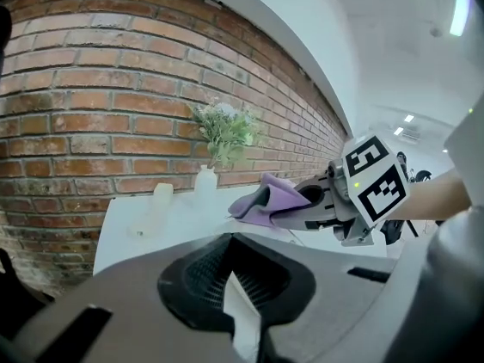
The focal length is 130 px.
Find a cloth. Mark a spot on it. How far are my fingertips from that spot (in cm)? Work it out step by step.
Where the fingertips would meet: pixel (238, 230), depth ~ 11.0 cm
Cloth: pixel (274, 196), depth ~ 17.6 cm
Ahead = object depth - fingertip depth = 17.6 - 11.0 = 6.6 cm
Right of the fingertips ~ 5.6 cm
Down from the fingertips ~ -1.7 cm
Distance = sqrt(ahead**2 + right**2 + down**2) = sqrt(6.6**2 + 5.6**2 + (-1.7)**2) = 8.8 cm
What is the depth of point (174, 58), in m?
0.288
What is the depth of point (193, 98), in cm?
36.5
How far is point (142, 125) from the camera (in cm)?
30.9
